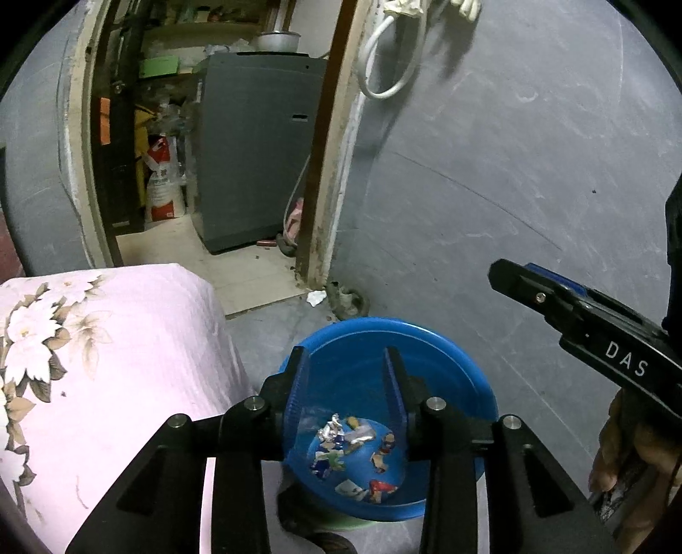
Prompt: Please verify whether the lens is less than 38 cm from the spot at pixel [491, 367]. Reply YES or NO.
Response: NO

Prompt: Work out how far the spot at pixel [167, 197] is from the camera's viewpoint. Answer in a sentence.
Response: It's roughly 116.4 cm from the lens.

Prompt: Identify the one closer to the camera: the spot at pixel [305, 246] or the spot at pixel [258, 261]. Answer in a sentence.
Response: The spot at pixel [305, 246] is nearer.

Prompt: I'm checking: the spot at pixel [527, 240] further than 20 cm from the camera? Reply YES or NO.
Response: YES

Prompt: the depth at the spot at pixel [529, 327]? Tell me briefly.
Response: About 47.2 cm from the camera.

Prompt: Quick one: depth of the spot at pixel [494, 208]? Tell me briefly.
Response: 48.7 cm or so.

